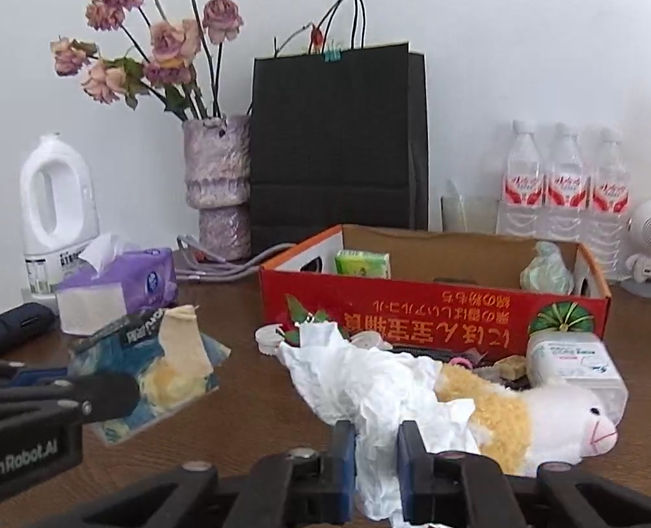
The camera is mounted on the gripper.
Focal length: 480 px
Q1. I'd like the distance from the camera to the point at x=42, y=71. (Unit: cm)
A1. 105.4 cm.

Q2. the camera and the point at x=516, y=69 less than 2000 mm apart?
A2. Yes.

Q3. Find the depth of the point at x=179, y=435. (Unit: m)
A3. 0.328 m.

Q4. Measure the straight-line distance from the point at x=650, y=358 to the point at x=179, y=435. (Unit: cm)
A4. 43.4 cm.

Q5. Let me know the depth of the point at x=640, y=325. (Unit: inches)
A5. 18.4 in.

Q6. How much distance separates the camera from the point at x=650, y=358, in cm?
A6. 39.0 cm.

